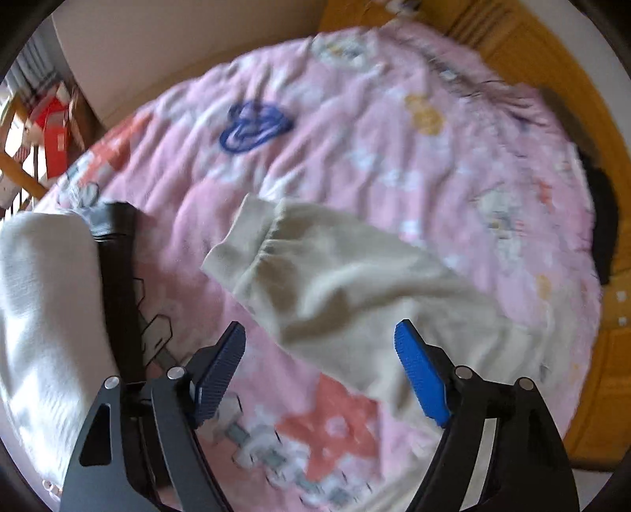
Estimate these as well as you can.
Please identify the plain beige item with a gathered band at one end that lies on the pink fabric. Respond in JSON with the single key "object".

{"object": "garment"}

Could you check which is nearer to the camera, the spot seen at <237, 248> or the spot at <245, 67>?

the spot seen at <237, 248>

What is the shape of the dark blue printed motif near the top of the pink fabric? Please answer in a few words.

A heart shape.

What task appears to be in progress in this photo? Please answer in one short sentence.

A gripper appears to be handling clothing laid on a bed.

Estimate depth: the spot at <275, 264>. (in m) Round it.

around 0.28 m

